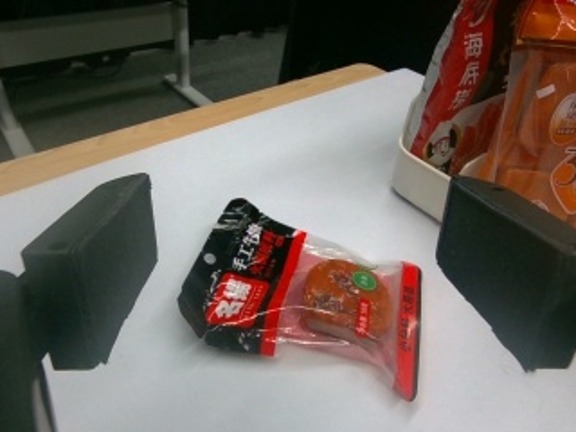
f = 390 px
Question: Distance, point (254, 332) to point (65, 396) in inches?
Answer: 4.2 in

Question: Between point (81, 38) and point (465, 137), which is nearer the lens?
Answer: Point (465, 137)

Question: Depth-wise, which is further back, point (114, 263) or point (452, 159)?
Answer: Point (452, 159)

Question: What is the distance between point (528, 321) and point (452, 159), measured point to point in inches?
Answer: 11.5 in

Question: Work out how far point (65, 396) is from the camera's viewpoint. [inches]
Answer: 7.9 in

